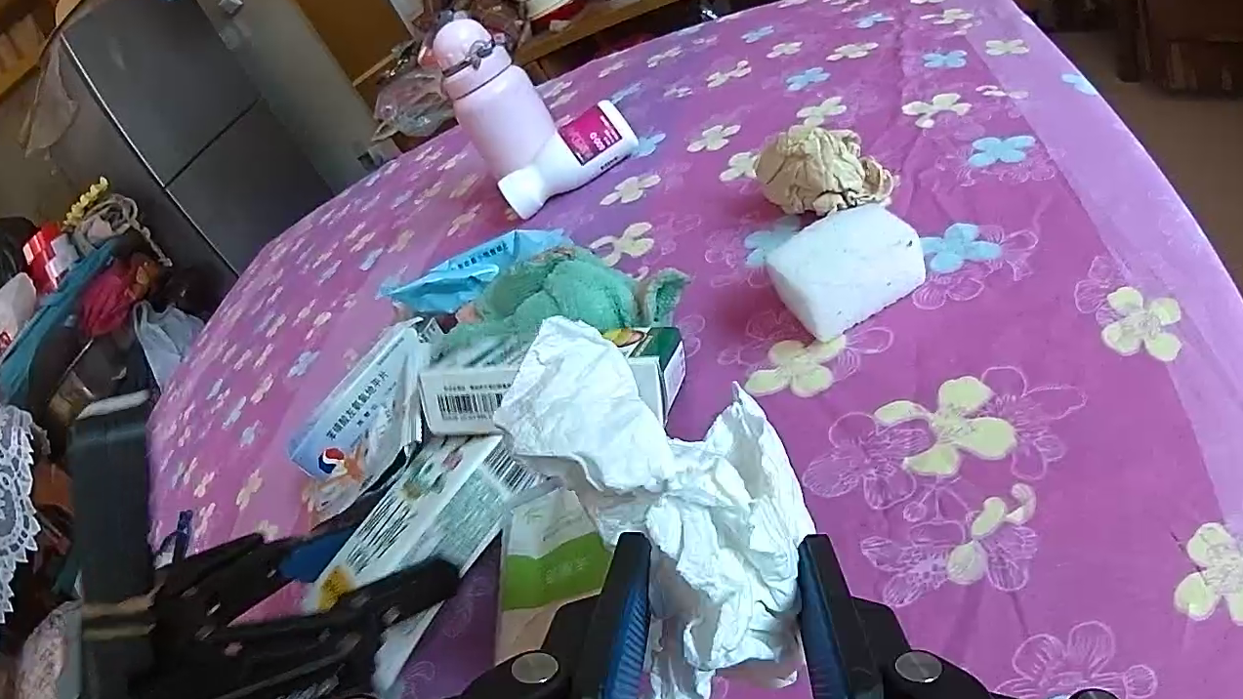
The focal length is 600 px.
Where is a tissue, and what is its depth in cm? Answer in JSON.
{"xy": [720, 512], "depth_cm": 11.4}
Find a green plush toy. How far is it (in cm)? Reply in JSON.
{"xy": [568, 283], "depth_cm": 26.6}
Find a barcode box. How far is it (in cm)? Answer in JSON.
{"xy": [465, 389], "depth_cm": 22.4}
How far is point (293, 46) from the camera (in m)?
1.504
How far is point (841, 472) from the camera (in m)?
0.211
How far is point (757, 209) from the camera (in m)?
0.335
